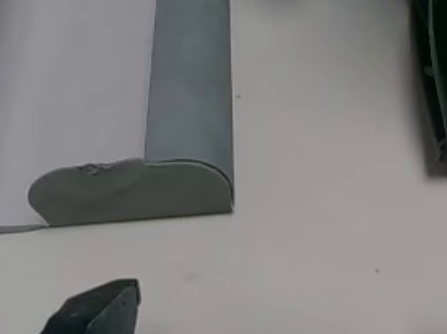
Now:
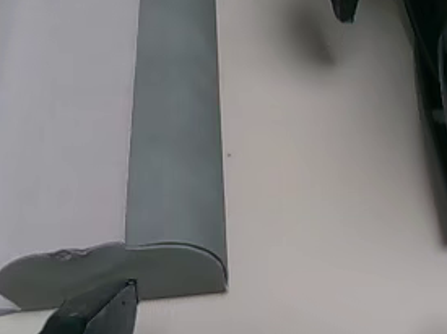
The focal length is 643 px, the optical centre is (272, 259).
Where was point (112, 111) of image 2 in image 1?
[133, 56]
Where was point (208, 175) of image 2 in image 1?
[219, 107]
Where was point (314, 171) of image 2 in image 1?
[314, 109]
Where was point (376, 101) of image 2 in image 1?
[372, 50]
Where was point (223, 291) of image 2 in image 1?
[230, 211]
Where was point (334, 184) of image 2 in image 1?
[331, 120]
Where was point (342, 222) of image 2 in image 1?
[337, 153]
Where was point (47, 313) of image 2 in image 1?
[73, 228]
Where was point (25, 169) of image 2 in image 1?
[53, 105]
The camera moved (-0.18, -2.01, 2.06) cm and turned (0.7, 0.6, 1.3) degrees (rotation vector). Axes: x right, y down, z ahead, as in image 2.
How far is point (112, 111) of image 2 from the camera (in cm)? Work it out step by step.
In image 1: (133, 56)
Lens distortion: small
With the camera's turn undone = (133, 56) rotated by (-0.7, -0.6, -1.3) degrees = (122, 67)
Parallax in y = 67 - 111 = -44 px
Pixels from centre = 67 - 259 = -192 px
Depth = (focal length × move down - pixels from centre × move ahead) / parallax = (643 × (-2.01) - (-192) × 2.06) / (-44) = (-1292.43 - (-395.52)) / (-44) = -896.91 / (-44) = 20.4 cm
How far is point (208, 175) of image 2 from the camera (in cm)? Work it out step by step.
In image 1: (219, 107)
Lens distortion: small
With the camera's turn undone = (219, 107) rotated by (-0.7, -0.6, -1.3) degrees = (209, 116)
Parallax in y = 116 - 175 = -59 px
Pixels from centre = 116 - 259 = -143 px
Depth = (focal length × move down - pixels from centre × move ahead) / parallax = (643 × (-2.01) - (-143) × 2.06) / (-59) = (-1292.43 - (-294.58)) / (-59) = -997.85 / (-59) = 16.9 cm
